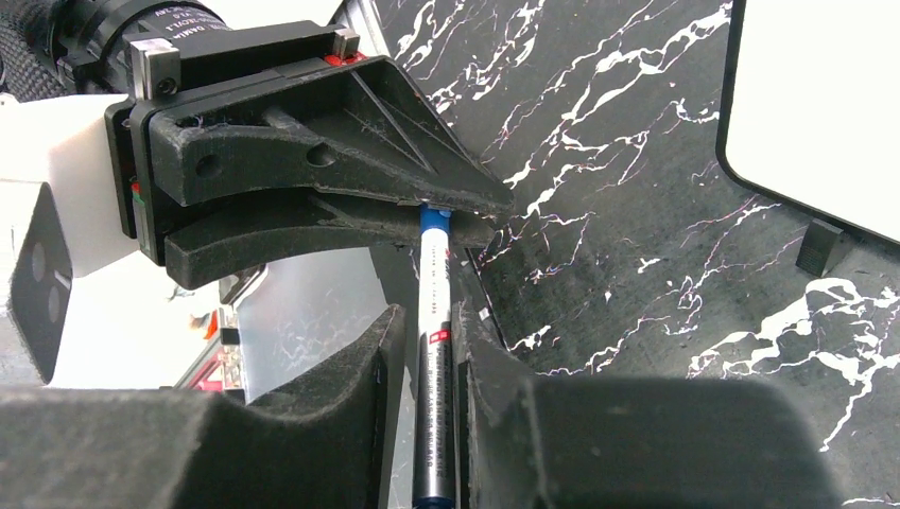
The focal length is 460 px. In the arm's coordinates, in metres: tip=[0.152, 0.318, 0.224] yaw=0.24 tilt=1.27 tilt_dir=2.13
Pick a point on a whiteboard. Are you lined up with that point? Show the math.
Whiteboard: at (808, 129)
Where the gripper would land if lowered vertically: (426, 313)
Offset right in the picture ≈ 0.097 m
Offset up in the picture ≈ 0.085 m
Picture right, in the arm's axes = (cos(yaw), sin(yaw)) = (cos(0.24), sin(0.24)) = (0.971, 0.238)
Picture up, in the arm's axes = (-sin(yaw), cos(yaw)) = (-0.238, 0.971)
Move = offset right × picture right + offset up × picture up = 0.097 × (0.971, 0.238) + 0.085 × (-0.238, 0.971) = (0.074, 0.106) m
New position = tip + move = (0.152, 0.318) + (0.074, 0.106) = (0.226, 0.424) m
Length of the move = √(0.074² + 0.106²) = 0.129 m
Lined up (within 0.02 m)? 0.129 ≥ 0.02, so no
